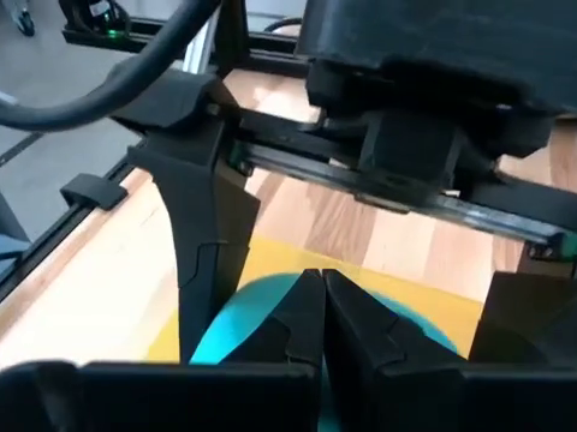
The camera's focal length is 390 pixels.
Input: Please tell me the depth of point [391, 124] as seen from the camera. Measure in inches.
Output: 3.8 in.
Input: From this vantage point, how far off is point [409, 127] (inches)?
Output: 3.8 in.
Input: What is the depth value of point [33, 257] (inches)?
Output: 11.9 in.
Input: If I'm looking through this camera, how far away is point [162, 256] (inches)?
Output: 11.8 in.
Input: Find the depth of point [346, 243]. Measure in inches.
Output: 11.8 in.
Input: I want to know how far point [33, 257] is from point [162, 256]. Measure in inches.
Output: 4.1 in.
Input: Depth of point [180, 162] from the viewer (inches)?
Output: 4.4 in.
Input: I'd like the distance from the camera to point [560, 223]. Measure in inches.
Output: 4.2 in.
